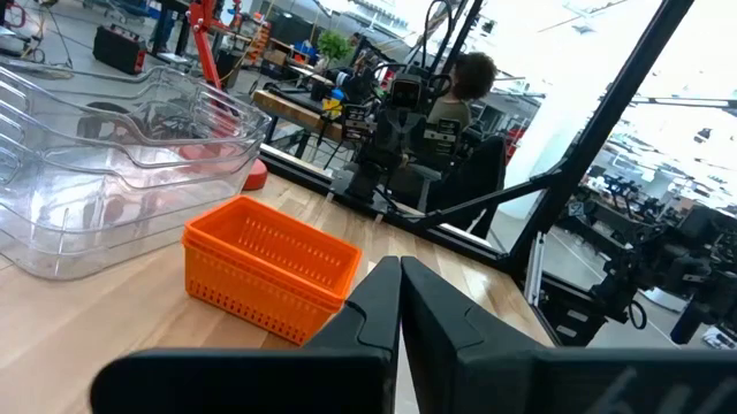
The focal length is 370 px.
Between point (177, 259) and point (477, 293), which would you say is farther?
point (477, 293)

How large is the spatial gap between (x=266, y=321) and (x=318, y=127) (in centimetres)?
151.2

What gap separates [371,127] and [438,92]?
14.0 cm

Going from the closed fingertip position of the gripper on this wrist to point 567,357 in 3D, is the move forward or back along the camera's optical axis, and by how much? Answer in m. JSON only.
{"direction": "back", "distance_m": 0.074}

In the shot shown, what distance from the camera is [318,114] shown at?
184.3cm

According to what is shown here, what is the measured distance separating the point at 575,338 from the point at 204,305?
829 mm

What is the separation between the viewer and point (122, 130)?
1.035 feet

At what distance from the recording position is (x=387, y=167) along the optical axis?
0.75 metres

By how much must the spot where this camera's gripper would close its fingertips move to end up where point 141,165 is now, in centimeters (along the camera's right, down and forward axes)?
(-20.7, -5.8, 20.8)

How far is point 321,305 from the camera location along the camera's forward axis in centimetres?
33.8

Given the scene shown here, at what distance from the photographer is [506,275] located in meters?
0.79

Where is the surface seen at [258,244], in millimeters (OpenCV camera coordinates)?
(-127, 39, 422)

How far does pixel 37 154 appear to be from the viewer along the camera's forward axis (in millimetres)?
280

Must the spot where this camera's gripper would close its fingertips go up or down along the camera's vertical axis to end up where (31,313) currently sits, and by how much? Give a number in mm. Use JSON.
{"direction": "down", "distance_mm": 57}

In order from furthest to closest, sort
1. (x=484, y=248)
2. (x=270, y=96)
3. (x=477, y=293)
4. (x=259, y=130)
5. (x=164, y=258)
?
(x=270, y=96) → (x=484, y=248) → (x=477, y=293) → (x=259, y=130) → (x=164, y=258)

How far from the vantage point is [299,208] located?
0.66 m

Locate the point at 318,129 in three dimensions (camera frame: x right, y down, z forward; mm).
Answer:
(-250, -385, 1776)

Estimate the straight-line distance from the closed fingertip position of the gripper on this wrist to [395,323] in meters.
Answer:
0.04

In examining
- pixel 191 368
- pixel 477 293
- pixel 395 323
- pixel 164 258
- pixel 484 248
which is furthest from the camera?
pixel 484 248

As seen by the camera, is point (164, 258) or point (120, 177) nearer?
point (120, 177)

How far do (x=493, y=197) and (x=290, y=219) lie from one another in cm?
47.4

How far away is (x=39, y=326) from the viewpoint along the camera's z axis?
266mm

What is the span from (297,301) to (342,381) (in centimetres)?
32.0

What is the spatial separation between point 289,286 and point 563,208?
0.63 metres

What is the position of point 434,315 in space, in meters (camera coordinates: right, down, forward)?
(0.012, 0.020, 0.072)

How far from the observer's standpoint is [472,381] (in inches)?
2.20

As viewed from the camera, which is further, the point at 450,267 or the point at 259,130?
the point at 450,267
